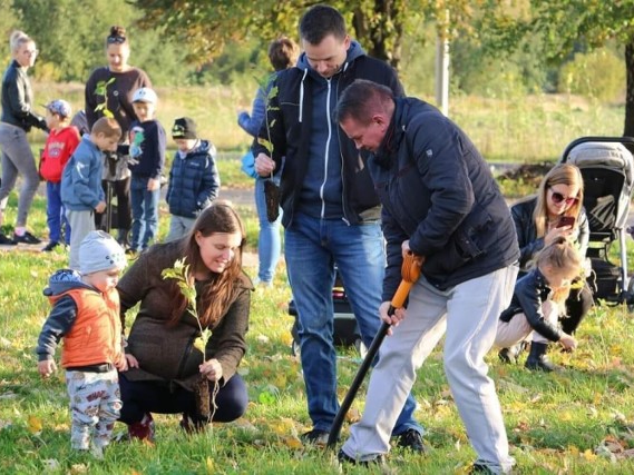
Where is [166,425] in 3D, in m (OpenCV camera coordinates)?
(-0.82, 1.03, 13.90)

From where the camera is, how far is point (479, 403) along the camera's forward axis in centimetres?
1145

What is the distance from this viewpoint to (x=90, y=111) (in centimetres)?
2808

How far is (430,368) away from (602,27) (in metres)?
23.5

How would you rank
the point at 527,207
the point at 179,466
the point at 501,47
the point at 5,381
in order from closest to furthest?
the point at 179,466
the point at 5,381
the point at 527,207
the point at 501,47

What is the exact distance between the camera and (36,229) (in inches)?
1256

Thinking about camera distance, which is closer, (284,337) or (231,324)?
(231,324)

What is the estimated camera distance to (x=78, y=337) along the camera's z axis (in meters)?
12.0

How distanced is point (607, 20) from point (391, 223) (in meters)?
27.7

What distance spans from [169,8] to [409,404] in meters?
38.0

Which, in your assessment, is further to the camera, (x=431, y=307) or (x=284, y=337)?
(x=284, y=337)

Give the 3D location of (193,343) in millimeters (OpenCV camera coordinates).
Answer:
(-625, 535, 12903)

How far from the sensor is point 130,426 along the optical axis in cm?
1302

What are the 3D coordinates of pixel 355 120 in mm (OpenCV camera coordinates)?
(175, -526, 11478)

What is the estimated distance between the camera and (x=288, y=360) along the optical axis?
18.0m

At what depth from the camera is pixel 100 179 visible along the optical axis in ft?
81.3

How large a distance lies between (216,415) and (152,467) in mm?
2106

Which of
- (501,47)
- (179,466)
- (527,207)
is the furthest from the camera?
(501,47)

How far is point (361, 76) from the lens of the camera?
13119 mm

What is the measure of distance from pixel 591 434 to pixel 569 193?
5147 mm

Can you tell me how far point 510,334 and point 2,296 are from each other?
5997mm

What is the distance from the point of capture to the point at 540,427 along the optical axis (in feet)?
46.5

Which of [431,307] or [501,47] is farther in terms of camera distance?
[501,47]
